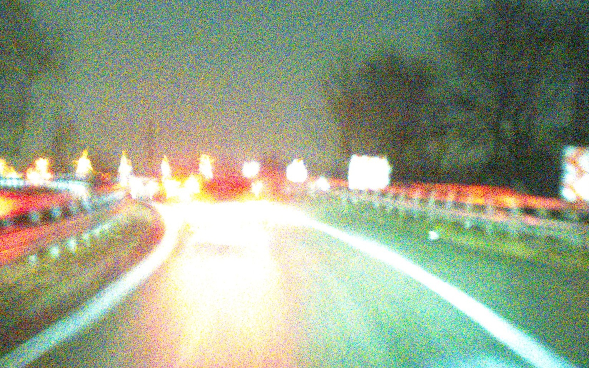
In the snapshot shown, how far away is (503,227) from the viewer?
14.6 meters

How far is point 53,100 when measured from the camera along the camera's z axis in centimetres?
2900

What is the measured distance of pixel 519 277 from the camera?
9682 mm

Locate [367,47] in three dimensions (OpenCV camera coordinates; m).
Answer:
(3.25, -5.78, 27.56)

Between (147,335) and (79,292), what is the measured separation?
3.09 m

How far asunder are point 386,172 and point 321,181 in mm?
4091

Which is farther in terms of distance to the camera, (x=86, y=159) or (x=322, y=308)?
(x=86, y=159)

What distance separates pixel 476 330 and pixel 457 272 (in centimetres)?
386

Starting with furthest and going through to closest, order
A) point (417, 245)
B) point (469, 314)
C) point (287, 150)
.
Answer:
point (287, 150) → point (417, 245) → point (469, 314)

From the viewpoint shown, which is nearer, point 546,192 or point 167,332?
point 167,332

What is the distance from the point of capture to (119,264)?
37.4 feet

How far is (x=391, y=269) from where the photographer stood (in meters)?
10.5

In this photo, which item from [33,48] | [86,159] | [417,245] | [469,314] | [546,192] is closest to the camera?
[469,314]

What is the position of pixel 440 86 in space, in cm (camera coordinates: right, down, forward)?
(721, -461, 3052)

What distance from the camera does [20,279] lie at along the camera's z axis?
29.8 ft

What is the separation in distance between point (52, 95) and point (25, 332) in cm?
2501

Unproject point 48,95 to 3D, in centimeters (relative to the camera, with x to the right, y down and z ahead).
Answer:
(-1128, -385, 2881)

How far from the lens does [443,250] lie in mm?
13269

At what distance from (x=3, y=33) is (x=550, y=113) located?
81.6 ft

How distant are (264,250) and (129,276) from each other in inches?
123

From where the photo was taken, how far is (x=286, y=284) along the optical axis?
30.2ft

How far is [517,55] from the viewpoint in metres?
27.5

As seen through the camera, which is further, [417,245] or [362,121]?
[362,121]
